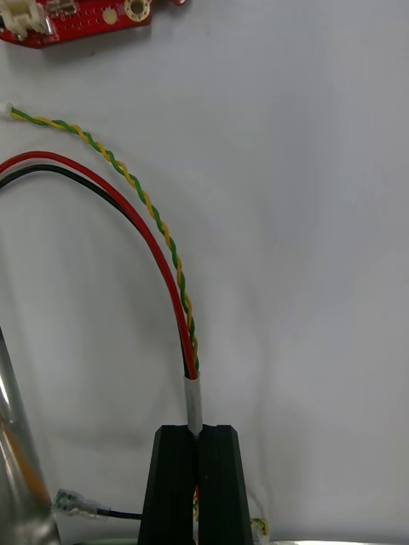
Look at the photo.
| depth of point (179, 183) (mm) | 103 |
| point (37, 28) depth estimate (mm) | 80 |
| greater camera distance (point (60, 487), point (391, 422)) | point (60, 487) |
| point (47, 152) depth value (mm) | 102 |
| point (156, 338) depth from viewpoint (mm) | 123 |
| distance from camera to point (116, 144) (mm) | 100 |
